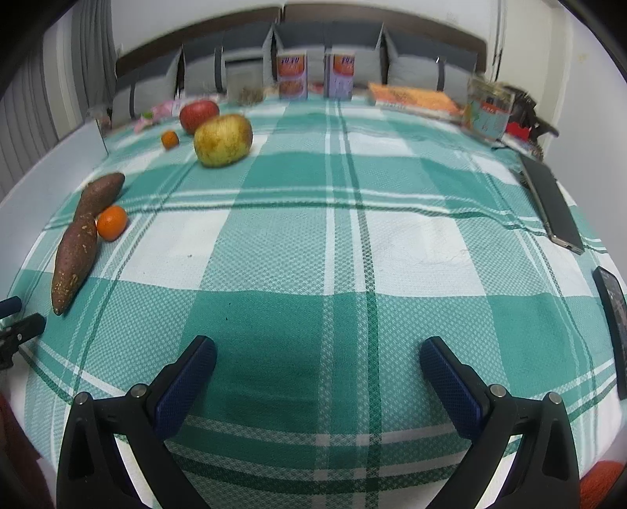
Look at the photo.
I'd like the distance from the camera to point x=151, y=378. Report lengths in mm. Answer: Around 94 millimeters.
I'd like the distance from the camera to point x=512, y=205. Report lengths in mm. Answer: Around 196 millimeters.
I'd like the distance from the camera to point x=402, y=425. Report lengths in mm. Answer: Around 86 millimeters.
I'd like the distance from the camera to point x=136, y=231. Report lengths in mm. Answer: Around 166 millimeters.
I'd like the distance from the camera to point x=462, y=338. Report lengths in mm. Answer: Around 110 millimeters.
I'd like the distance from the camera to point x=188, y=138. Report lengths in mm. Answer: Around 306 millimeters.
